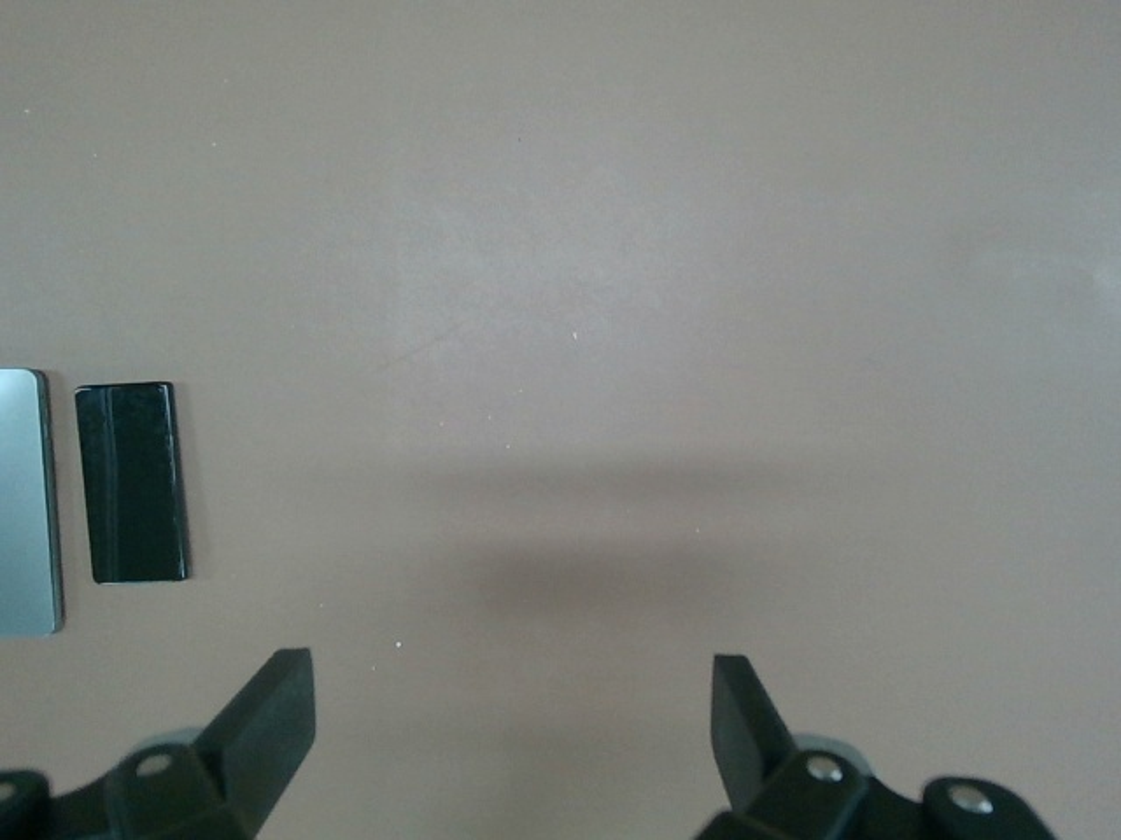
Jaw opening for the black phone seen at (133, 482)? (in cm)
7.7 cm

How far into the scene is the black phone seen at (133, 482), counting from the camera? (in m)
0.526 m

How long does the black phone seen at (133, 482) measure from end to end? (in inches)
6.2 in

